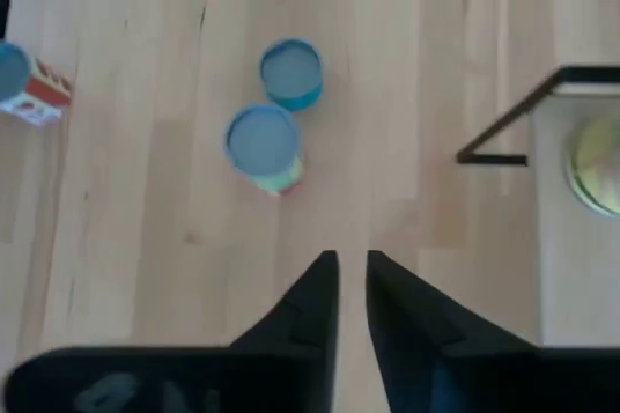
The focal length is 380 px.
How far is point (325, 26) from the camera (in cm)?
41.0
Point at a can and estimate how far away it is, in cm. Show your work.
Pixel: (13, 82)
Opposite edges: (7, 111), (31, 55)
Size in pixels = √((31 - 7)² + (111 - 55)²) = 61 px
Real size ≈ 6.0 cm
Distance from the camera = focal length · real size / size in pixels = 380 · 6.0 / 61 = 37.4 cm
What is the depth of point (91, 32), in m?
0.423
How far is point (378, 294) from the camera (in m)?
0.088
